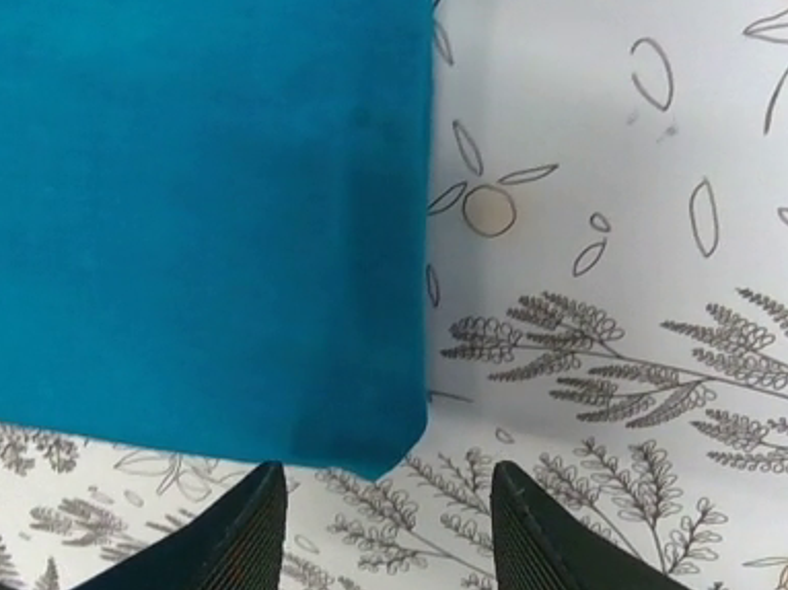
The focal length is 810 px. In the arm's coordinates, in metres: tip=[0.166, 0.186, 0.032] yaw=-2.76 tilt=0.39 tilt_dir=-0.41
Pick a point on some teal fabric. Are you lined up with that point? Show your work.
Teal fabric: pixel (85, 132)
Spot straight below the gripper: (410, 426)
Error right in the image ≈ -0.058 m
Error up in the image ≈ 0.056 m
Image right, in the arm's axes = (cos(yaw), sin(yaw)) = (cos(-2.76), sin(-2.76)) = (-0.928, -0.372)
Image up, in the arm's axes = (-sin(yaw), cos(yaw)) = (0.372, -0.928)
Move = error right * image right + error up * image up = -0.058 * (-0.928, -0.372) + 0.056 * (0.372, -0.928) = (0.075, -0.030) m
New position = tip + move = (0.166, 0.186) + (0.075, -0.030) = (0.241, 0.156) m
Distance to move = sqrt(0.075^2 + (-0.030)^2) = 0.081 m
Lined up (within 0.02 m)? 0.081 >= 0.02, so no
